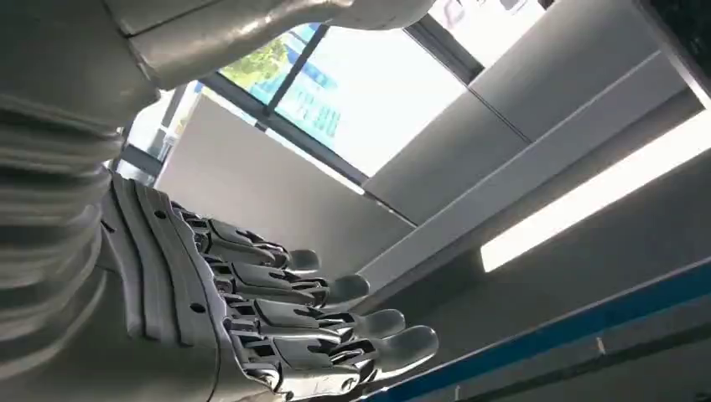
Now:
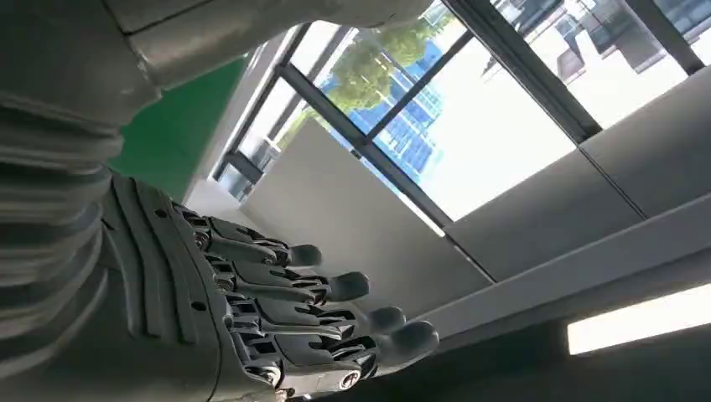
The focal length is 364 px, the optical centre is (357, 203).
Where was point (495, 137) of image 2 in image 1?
[394, 89]
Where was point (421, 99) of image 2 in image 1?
[316, 60]
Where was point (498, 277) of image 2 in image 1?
[418, 221]
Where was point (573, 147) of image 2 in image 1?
[463, 89]
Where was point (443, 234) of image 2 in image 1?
[362, 192]
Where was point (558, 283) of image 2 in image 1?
[470, 215]
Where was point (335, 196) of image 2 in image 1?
[248, 174]
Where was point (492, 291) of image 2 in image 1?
[416, 234]
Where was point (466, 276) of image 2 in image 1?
[390, 227]
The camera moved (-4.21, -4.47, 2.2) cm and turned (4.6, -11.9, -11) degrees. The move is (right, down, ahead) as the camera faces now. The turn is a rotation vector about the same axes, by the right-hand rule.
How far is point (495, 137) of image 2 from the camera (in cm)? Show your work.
In image 1: (394, 89)
Lens distortion: small
With the camera's turn undone = (394, 89) rotated by (-4.6, 11.9, 11) degrees = (490, 132)
Parallax in x = 490 − 495 = -5 px, too small to triangulate
Depth ≈ 300.3 cm
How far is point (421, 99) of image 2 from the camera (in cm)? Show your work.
In image 1: (316, 60)
Lens distortion: small
With the camera's turn undone = (316, 60) rotated by (-4.6, 11.9, 11) degrees = (416, 94)
Parallax in x = 416 − 421 = -5 px, too small to triangulate
Depth ≈ 307.7 cm
